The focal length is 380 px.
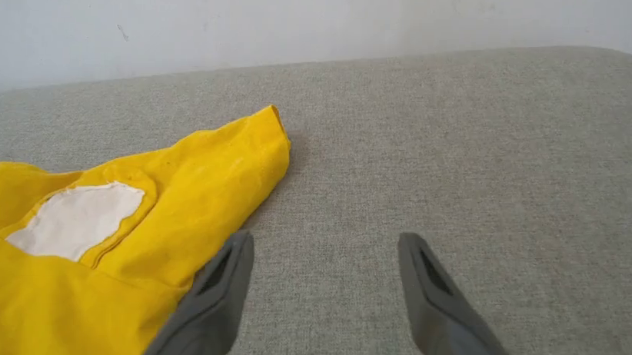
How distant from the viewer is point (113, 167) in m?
0.245

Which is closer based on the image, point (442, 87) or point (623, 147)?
point (623, 147)

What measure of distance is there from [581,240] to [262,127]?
18.8 cm

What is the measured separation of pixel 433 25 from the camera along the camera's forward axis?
0.444 meters

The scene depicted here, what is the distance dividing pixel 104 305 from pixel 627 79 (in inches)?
15.70

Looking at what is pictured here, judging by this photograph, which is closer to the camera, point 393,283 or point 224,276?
point 224,276

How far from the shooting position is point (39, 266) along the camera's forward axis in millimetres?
187

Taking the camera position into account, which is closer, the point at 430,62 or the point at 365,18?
the point at 430,62

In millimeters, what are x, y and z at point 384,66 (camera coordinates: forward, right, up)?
(348, 62, 100)

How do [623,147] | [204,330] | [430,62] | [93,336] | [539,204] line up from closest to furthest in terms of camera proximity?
[204,330] → [93,336] → [539,204] → [623,147] → [430,62]

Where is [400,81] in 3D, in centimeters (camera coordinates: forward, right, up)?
(32.1, 7.0, 8.0)

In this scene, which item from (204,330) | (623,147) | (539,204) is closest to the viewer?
(204,330)

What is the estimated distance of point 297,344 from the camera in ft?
0.532

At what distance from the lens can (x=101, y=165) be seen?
24.9 centimetres

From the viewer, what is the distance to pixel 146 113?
31.1cm

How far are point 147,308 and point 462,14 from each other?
1.422ft

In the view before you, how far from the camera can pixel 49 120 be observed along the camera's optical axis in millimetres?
323

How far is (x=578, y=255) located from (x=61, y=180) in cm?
29.9

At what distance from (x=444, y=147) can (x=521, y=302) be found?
110 mm

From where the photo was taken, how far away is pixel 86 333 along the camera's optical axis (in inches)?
6.20

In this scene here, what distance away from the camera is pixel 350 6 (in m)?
0.435

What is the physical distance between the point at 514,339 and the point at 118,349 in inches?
6.49

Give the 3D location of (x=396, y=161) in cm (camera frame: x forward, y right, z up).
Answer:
(23.9, 5.0, 1.0)
